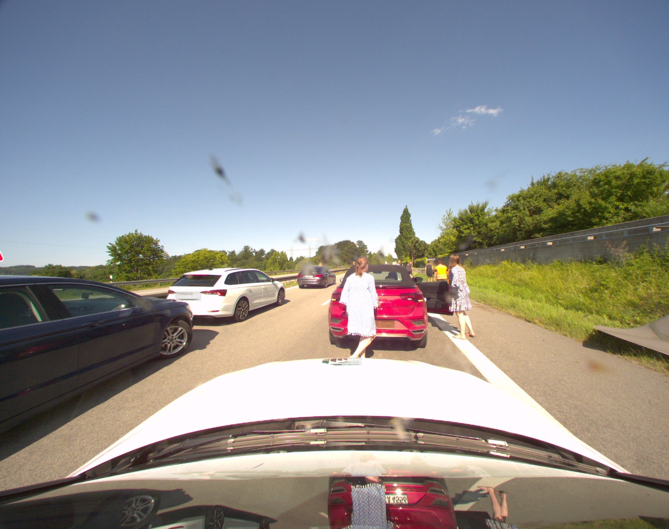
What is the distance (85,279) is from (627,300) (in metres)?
11.9

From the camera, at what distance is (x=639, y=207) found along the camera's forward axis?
1074cm

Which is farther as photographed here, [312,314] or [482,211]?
[482,211]

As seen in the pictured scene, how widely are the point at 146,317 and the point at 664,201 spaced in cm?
1749

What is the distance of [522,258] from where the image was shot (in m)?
15.9

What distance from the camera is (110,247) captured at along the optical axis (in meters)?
29.5

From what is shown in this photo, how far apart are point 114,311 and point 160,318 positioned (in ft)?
2.57

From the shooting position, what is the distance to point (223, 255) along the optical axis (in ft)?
145

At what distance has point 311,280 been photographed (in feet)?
51.1

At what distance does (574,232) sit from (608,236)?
1.75 metres

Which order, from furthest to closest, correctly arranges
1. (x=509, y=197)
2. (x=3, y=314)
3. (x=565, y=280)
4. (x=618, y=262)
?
(x=509, y=197), (x=565, y=280), (x=618, y=262), (x=3, y=314)

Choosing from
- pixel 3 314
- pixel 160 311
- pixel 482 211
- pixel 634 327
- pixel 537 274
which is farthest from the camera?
pixel 482 211

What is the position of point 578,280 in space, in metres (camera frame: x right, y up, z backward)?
(9.01, -0.65, -9.42)

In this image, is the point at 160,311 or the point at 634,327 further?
the point at 634,327

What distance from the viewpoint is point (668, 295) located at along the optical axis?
6.32 m

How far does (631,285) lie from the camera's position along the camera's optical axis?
7452 millimetres

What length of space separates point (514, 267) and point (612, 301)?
25.4 ft

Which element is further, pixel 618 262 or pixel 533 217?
pixel 533 217

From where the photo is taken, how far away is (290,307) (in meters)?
8.88

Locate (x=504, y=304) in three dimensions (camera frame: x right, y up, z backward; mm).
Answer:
(5542, -1381, -8374)

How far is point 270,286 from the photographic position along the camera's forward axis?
8.59 metres

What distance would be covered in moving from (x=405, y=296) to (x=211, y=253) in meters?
45.9

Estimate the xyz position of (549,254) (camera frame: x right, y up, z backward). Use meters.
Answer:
(11.20, 0.47, -13.30)
